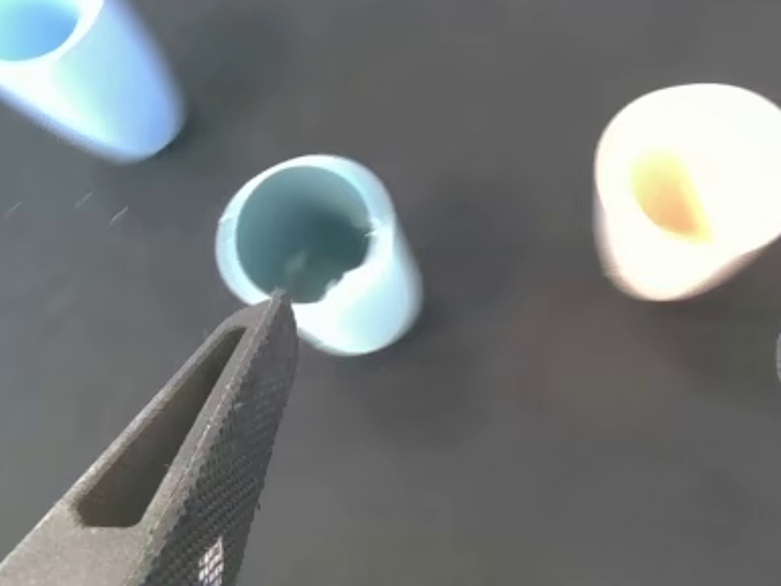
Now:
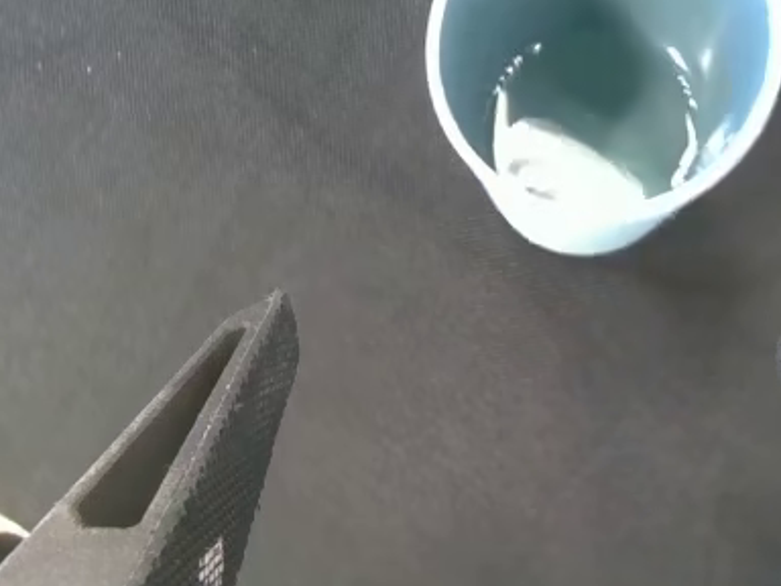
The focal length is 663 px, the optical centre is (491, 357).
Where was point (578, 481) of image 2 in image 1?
[394, 498]
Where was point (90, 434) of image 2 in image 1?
hidden
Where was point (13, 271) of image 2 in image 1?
[9, 435]
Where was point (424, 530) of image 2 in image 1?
[296, 554]
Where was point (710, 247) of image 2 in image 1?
[450, 336]
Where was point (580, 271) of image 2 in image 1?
[374, 365]
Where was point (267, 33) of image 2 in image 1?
[170, 263]
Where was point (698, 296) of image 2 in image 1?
[448, 366]
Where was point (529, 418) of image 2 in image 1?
[356, 463]
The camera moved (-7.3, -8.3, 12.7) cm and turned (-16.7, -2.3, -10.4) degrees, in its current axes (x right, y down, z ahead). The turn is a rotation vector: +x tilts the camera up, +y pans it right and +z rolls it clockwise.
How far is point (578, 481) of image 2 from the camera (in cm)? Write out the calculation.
Same point in image 1: (394, 498)
Lens distortion: small
Corrected for the turn = (394, 498) rotated by (16.7, 2.3, 10.4) degrees = (416, 286)
Parallax in y = 286 - 481 = -195 px
Pixels from centre = 286 - 357 = -71 px
Depth = (focal length · move down - pixels from centre · move ahead) / parallax = (663 · (-8.3) - (-71) · 12.7) / (-195) = (-5502.9 - (-901.7)) / (-195) = -4601.2 / (-195) = 23.6 cm
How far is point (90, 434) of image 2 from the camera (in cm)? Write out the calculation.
Same point in image 1: hidden, so can't triangulate
Depth ≈ 25.4 cm
